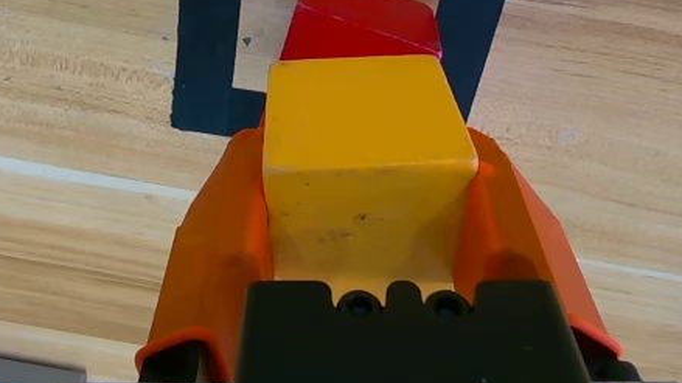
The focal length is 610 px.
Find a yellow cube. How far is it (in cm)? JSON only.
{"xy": [370, 152], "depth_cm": 12.0}
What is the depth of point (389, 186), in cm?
12.0
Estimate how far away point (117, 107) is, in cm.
21.7
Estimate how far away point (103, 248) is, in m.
0.249
